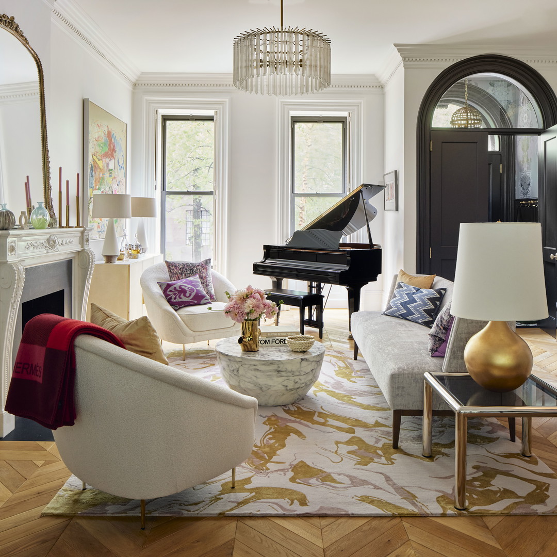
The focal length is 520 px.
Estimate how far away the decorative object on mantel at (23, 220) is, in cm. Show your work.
Edges: (23, 211), (24, 229)
Real size ≈ 12.2 cm
Apparent size = sqrt((24 - 23)^2 + (229 - 211)^2) = 18 px
Depth = focal length * real size / apparent size = 520 * 12.2 / 18 = 352.4 cm
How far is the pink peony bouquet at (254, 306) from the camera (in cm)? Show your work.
Edges: (224, 309), (278, 309)
Real size ≈ 35.8 cm
Apparent size = 278 - 224 = 54 px
Depth = focal length * real size / apparent size = 520 * 35.8 / 54 = 344.7 cm
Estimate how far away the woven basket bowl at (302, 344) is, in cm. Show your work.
Edges: (285, 341), (314, 341)
Real size ≈ 19.3 cm
Apparent size = 314 - 285 = 29 px
Depth = focal length * real size / apparent size = 520 * 19.3 / 29 = 346.1 cm
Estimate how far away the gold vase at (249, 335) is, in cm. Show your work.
Edges: (249, 320), (249, 351)
Real size ≈ 20.7 cm
Apparent size = 351 - 320 = 31 px
Depth = focal length * real size / apparent size = 520 * 20.7 / 31 = 347.2 cm
